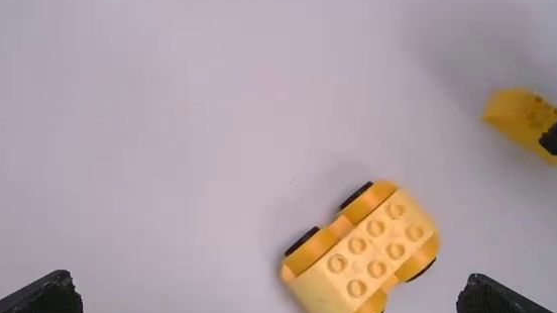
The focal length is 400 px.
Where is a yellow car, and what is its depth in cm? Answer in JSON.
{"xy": [363, 254], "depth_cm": 21.5}
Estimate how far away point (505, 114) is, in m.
0.294
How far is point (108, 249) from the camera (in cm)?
23.4
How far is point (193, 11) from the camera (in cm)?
30.7
